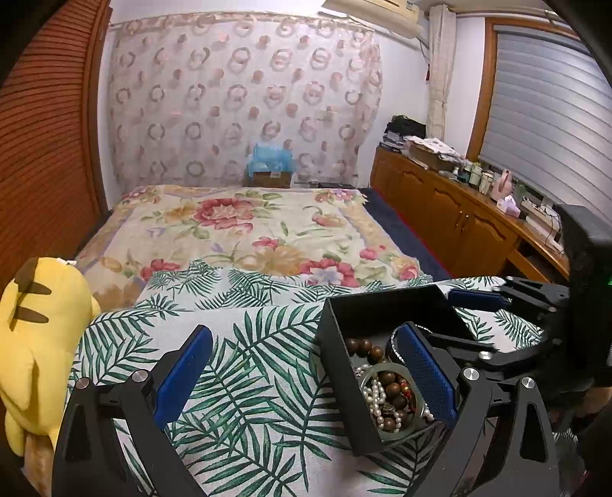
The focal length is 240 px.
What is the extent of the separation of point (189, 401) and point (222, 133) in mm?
1894

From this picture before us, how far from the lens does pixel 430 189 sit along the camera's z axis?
1.463 metres

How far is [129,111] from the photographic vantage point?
1.160 metres

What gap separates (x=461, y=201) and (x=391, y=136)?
1.008 metres

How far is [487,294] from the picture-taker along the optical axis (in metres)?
0.159

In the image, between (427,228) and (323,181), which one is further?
(323,181)

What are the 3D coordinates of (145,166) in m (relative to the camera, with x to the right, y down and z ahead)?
(-1.319, -0.774, 1.486)

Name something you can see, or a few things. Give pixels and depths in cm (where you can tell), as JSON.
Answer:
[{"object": "palm-leaf cloth", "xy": [237, 367], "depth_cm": 18.6}, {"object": "yellow plush", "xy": [34, 336]}, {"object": "bed", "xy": [245, 229], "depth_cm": 89.3}]

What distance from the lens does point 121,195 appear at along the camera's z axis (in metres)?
1.531

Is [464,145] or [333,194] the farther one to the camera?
[464,145]

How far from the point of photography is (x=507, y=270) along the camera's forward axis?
98.8cm

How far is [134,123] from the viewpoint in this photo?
1239 millimetres

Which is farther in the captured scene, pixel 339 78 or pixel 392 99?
pixel 392 99

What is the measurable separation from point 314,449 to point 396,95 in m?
2.418

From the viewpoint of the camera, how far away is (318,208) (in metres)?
1.144

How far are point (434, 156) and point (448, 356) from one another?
5.696 ft

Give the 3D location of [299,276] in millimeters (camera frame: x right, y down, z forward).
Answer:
(-19, 40, 617)

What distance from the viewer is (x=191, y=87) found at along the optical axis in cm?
125.3
